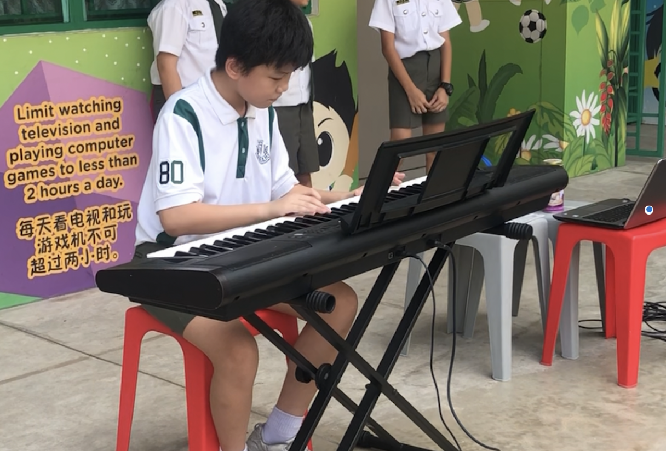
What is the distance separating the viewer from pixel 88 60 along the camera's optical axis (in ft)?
14.5

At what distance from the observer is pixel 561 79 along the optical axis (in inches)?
251

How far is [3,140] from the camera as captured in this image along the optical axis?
416cm

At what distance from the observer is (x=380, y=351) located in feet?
12.2

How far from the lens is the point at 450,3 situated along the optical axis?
223 inches

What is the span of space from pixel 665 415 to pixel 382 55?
13.8 ft

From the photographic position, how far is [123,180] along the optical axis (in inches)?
182

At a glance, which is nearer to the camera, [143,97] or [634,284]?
[634,284]

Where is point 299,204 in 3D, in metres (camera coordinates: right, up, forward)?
(-0.08, 0.05, 2.31)

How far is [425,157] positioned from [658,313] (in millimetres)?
2909

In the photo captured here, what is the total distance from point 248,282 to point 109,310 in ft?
8.36

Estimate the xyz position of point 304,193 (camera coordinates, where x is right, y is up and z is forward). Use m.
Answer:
(-0.07, 0.08, 2.37)

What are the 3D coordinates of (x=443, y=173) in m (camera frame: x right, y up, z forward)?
(0.25, 0.12, 2.22)

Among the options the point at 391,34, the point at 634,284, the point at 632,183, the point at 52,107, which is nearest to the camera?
the point at 634,284

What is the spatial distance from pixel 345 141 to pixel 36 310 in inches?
86.6

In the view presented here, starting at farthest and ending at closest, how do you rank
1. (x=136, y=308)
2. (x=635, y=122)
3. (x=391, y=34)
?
(x=635, y=122) > (x=391, y=34) > (x=136, y=308)

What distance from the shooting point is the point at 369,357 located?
12.0 ft

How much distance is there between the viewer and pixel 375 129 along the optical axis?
6.86 m

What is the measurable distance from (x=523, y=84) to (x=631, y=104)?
2.42 meters

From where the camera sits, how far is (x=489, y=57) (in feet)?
21.6

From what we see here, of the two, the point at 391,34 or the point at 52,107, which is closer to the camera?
the point at 52,107

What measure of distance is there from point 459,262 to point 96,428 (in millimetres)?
1503

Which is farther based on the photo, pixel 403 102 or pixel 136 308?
pixel 403 102
